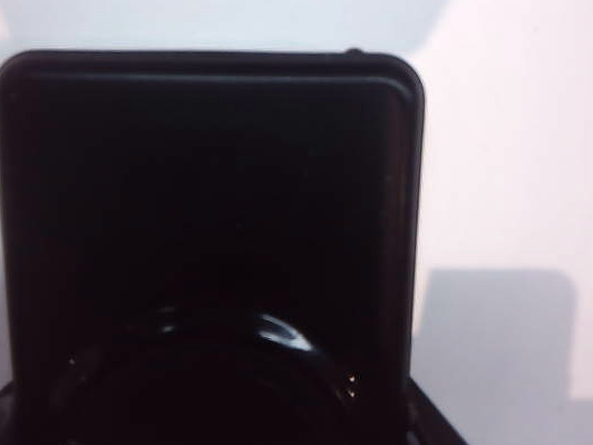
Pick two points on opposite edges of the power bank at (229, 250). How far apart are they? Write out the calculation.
Real size ≈ 7.0 cm
Opposite edges: (5, 250), (415, 250)
Size in the image = 415 - 5 = 410 px
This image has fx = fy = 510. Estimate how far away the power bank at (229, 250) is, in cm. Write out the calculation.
Distance from the camera = focal length · real size / size in the image = 510 · 7.0 / 410 = 8.7 cm
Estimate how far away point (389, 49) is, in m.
0.094
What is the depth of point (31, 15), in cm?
9.2
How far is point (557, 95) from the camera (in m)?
0.096
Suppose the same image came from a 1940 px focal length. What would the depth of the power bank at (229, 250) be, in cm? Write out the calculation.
Distance from the camera = focal length · real size / size in the image = 1940 · 7.0 / 410 = 33.1 cm
